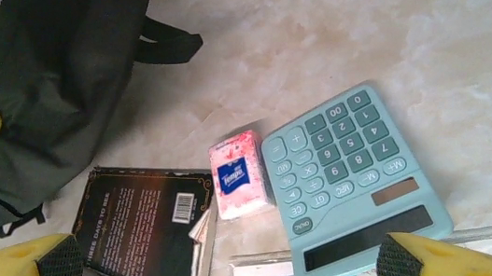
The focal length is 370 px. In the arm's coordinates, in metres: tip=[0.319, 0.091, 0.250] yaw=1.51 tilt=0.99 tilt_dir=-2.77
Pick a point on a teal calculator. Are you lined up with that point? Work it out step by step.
Teal calculator: at (349, 181)
Going straight down, the gripper lands at: (399, 264)
Gap right in the picture: about -0.023 m
Gap up in the picture: about 0.063 m
Picture right, in the arm's axes = (cos(yaw), sin(yaw)) = (cos(1.51), sin(1.51)) = (0.061, 0.998)
Picture up, in the arm's axes = (-sin(yaw), cos(yaw)) = (-0.998, 0.061)
Move = gap right * picture right + gap up * picture up = -0.023 * (0.061, 0.998) + 0.063 * (-0.998, 0.061) = (-0.064, -0.019) m
Target = tip + move = (0.319, 0.091) + (-0.064, -0.019) = (0.255, 0.072) m
Distance to move = sqrt((-0.064)^2 + (-0.019)^2) = 0.067 m
Lined up (within 0.02 m)? 0.067 >= 0.02, so no
